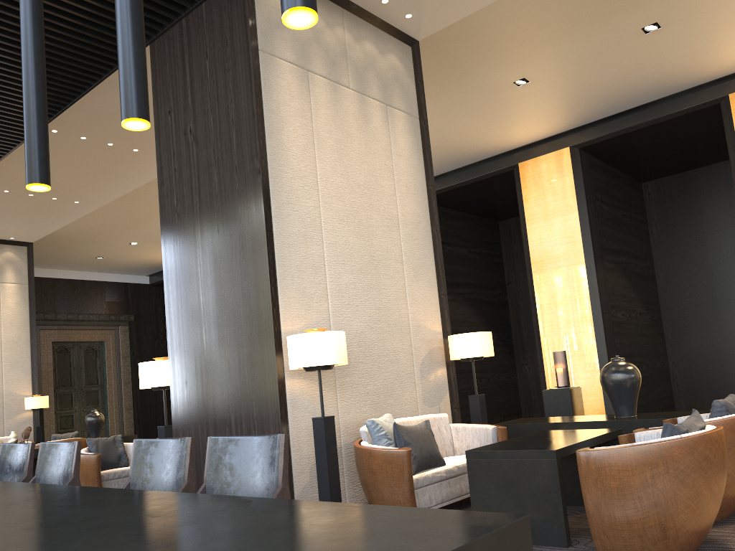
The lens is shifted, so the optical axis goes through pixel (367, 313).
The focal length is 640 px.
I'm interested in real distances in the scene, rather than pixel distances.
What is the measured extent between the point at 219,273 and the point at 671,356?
30.3ft

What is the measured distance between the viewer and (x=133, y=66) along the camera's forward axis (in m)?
1.38

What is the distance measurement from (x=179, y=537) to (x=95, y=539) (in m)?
0.20

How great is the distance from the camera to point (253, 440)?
2.42m

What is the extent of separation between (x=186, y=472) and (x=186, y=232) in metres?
2.68

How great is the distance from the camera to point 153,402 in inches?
650

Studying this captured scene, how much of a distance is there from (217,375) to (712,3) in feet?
19.6

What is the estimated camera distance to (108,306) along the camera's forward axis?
15947 millimetres

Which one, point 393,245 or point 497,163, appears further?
point 497,163

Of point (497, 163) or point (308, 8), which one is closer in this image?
point (308, 8)

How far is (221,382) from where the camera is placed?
452 cm

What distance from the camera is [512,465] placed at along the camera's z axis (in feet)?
11.9

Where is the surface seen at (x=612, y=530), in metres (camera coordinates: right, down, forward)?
(1.16, 1.03, 3.01)

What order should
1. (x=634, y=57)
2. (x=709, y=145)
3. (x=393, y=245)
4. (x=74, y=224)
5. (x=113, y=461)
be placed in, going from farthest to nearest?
(x=74, y=224) > (x=709, y=145) > (x=634, y=57) > (x=113, y=461) > (x=393, y=245)

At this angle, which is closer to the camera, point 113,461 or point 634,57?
point 113,461

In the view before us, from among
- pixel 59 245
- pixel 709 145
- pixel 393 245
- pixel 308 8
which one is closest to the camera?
pixel 308 8

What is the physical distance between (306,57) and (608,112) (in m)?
5.57

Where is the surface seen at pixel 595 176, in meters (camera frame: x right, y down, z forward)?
(3.49, -2.10, 9.74)

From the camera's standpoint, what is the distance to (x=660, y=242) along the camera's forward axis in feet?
37.1

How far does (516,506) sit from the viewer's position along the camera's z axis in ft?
11.8

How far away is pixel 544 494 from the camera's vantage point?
3.48 m

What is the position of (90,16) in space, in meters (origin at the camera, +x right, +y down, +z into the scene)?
(-2.11, -2.26, 4.84)

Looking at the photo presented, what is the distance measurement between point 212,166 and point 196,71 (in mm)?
793
